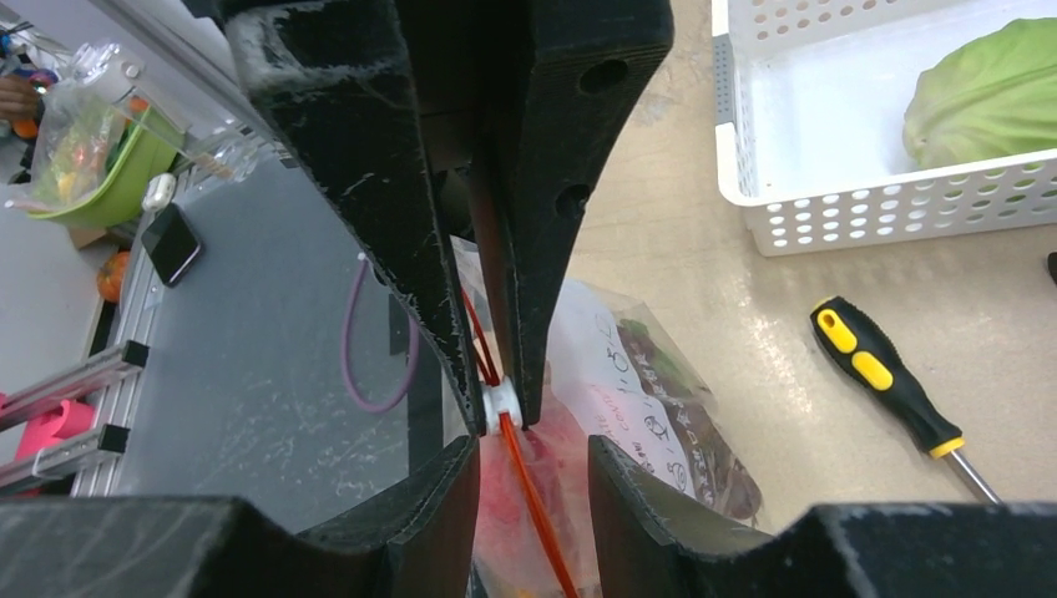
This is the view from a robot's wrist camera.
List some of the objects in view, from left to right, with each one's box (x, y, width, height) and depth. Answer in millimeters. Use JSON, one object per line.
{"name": "pink plastic object", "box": [15, 400, 80, 60], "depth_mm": 673}
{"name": "clear plastic bag", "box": [16, 81, 111, 130], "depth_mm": 980}
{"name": "green plastic basket", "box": [27, 108, 156, 121], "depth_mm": 928}
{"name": "black smartphone", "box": [142, 203, 60, 84], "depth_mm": 748}
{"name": "clear plastic bag", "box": [454, 239, 308, 359], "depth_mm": 206}
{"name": "white plastic basket", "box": [712, 0, 345, 255], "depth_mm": 415}
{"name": "black yellow screwdriver", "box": [811, 297, 190, 206], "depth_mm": 310}
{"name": "green cabbage", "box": [904, 17, 153, 151], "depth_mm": 275}

